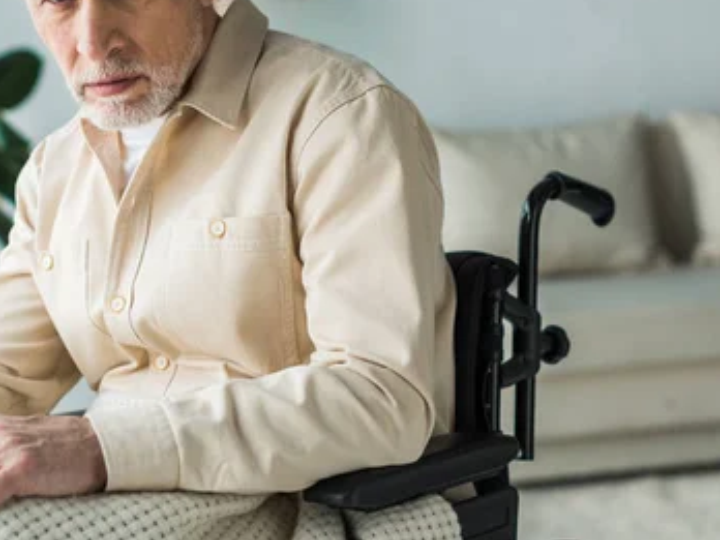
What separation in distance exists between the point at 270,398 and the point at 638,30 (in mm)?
3395

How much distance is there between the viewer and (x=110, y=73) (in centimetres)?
160

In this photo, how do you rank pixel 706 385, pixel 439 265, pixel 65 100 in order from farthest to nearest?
pixel 65 100 > pixel 706 385 > pixel 439 265

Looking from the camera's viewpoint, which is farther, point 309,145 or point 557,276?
point 557,276

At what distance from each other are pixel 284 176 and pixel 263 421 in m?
0.26

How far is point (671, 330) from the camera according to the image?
363cm

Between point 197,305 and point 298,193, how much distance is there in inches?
5.8

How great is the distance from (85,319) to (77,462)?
0.33 m

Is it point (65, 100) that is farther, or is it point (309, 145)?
point (65, 100)

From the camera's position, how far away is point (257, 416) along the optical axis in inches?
56.0

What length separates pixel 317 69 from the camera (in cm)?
159

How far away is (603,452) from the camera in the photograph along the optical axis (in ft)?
12.2

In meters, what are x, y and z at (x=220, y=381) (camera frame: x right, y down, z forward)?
(-0.14, 0.11, 1.58)

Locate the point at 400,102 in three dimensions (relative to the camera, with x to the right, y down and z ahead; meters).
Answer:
(0.04, -0.16, 1.56)

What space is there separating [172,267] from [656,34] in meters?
3.30

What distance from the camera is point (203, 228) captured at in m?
1.56

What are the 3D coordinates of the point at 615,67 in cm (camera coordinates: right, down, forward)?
(73, -58, 463)

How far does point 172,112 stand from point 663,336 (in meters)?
2.19

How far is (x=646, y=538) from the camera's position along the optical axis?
3231mm

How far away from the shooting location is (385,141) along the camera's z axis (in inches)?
59.7

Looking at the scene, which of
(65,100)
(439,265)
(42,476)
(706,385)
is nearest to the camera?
(42,476)

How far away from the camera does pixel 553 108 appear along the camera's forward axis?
462cm

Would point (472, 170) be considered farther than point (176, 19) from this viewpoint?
Yes
